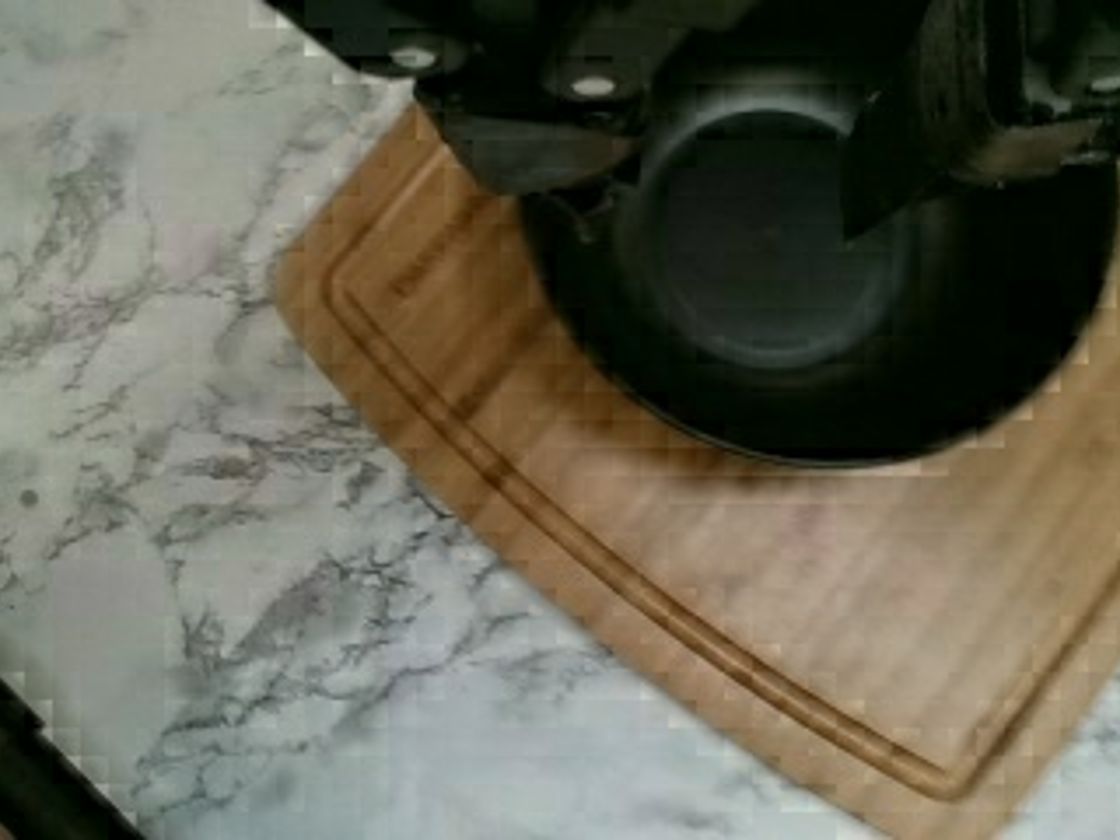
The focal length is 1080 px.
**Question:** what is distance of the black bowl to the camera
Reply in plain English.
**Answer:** The black bowl sits about 14.2 in away.

